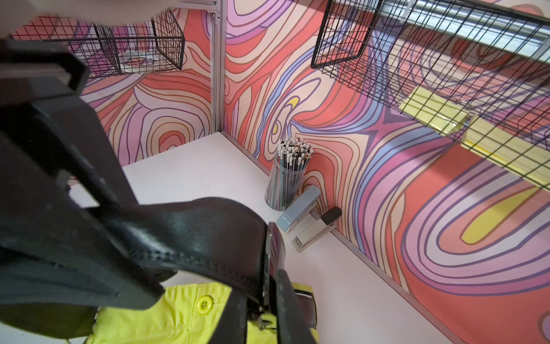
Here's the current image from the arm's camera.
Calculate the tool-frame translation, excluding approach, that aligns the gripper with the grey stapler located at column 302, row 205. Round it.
9 cm right / 22 cm down

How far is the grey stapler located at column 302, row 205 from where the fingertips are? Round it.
43 cm

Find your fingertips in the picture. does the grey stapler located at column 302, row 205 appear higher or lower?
higher

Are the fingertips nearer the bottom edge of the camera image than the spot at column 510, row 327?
no

